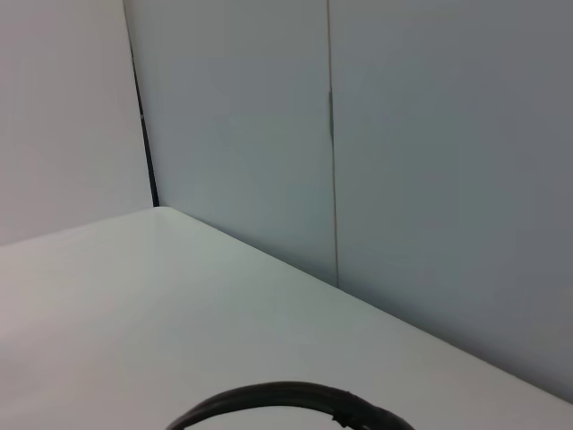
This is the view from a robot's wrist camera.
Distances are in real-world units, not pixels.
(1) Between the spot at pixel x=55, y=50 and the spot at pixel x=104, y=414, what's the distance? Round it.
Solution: 51 cm.
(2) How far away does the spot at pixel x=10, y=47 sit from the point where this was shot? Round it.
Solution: 68 cm.
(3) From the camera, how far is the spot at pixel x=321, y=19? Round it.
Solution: 51 cm.
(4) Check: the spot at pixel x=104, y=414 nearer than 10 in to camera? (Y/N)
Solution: N.
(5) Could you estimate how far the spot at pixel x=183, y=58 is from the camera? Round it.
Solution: 70 cm.
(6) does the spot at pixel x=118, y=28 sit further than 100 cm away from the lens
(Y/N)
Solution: N.
